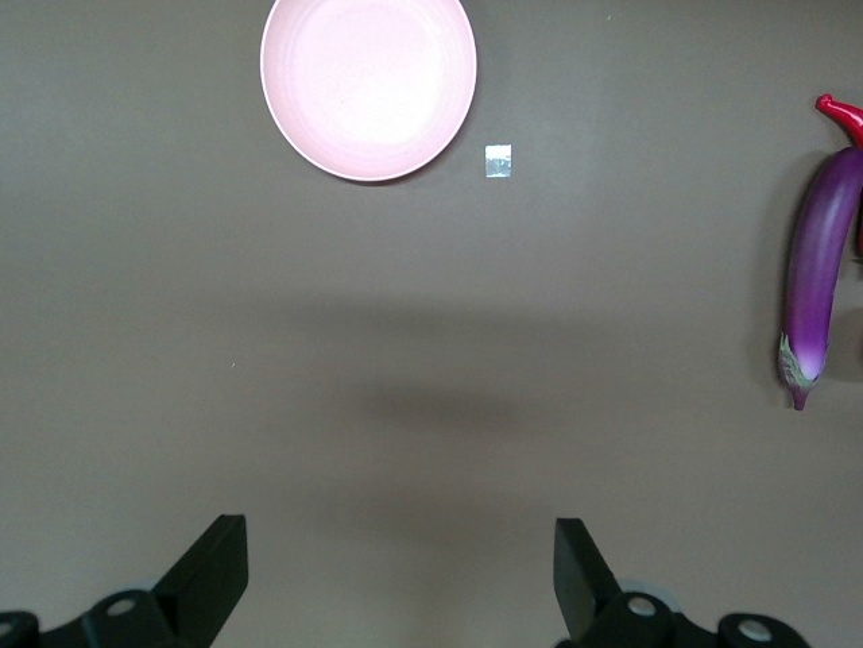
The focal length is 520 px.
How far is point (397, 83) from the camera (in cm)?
49.2
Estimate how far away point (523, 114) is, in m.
0.494
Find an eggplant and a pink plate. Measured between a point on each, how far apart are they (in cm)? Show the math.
Eggplant: pixel (831, 203), depth: about 46.7 cm
Pink plate: pixel (370, 80), depth: about 49.3 cm
Offset in the image plane: about 43.6 cm
Depth offset = 49.3 - 46.7 = 2.6 cm
Distance = sqrt(offset in the image plane^2 + depth offset^2) = sqrt(43.6^2 + 2.6^2) = 43.7 cm
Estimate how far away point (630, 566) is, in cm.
58.5
